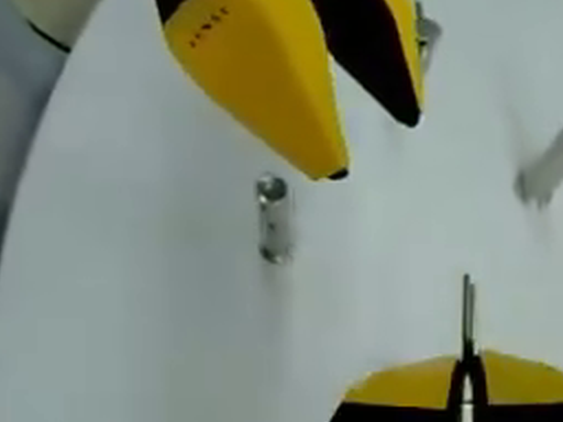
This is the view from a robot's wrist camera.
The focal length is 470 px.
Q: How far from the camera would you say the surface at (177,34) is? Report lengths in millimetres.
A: About 90 mm
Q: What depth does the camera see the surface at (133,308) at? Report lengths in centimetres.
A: About 23 cm
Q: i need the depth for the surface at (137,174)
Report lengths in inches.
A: About 11 in
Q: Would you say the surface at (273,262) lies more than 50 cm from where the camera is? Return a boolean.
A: False
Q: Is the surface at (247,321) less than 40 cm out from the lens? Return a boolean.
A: True
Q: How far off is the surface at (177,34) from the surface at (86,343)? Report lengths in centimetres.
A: About 19 cm
